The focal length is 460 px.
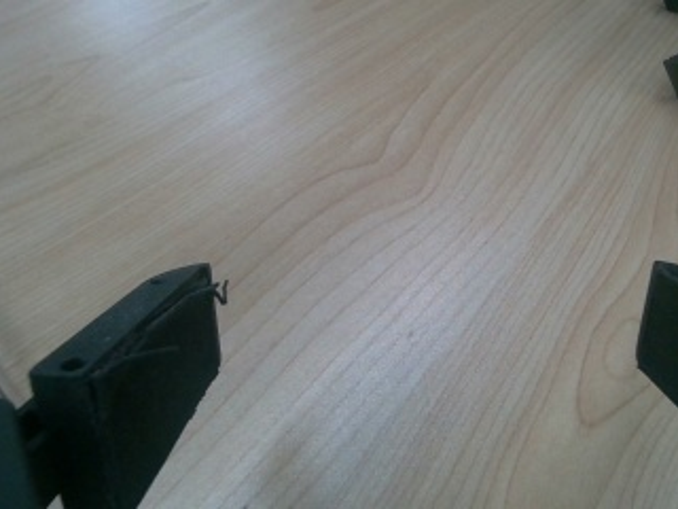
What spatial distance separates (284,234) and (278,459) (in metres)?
0.081

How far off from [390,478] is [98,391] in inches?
3.73

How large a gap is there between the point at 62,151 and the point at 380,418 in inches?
7.01

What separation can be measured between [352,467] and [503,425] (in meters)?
0.047

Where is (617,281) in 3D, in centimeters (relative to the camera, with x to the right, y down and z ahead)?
(10.3, 1.0, 16.0)

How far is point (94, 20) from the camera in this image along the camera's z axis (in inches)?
10.59

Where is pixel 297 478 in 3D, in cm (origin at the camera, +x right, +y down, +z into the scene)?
(-1.2, 6.4, 13.2)

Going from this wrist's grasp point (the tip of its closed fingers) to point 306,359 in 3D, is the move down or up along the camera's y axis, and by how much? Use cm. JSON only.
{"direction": "down", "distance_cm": 2.7}

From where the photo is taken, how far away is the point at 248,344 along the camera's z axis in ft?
0.511

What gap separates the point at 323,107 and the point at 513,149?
0.091 meters

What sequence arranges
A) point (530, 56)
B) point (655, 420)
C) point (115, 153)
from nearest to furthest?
point (655, 420) < point (115, 153) < point (530, 56)

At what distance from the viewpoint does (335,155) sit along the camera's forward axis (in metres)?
0.202

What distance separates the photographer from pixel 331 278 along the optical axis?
0.551 ft

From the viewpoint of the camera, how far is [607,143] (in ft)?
0.657

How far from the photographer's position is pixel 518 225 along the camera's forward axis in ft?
0.579

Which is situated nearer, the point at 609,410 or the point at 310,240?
the point at 609,410

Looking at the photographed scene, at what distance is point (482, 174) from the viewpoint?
7.58 inches

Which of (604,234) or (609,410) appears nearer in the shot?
(609,410)

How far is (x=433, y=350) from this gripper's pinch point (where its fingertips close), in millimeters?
47

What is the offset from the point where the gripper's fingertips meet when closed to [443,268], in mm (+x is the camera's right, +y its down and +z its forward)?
(20, -2, 55)

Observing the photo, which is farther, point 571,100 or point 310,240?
point 571,100

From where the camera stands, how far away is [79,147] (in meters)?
0.212

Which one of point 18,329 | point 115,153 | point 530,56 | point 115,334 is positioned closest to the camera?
point 115,334

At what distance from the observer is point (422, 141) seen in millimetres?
205

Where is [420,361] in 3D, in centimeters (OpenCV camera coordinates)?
(2.7, 3.5, 14.8)

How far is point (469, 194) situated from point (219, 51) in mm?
155

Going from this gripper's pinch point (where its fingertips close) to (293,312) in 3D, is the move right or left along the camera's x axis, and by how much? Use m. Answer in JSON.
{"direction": "left", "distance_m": 0.035}
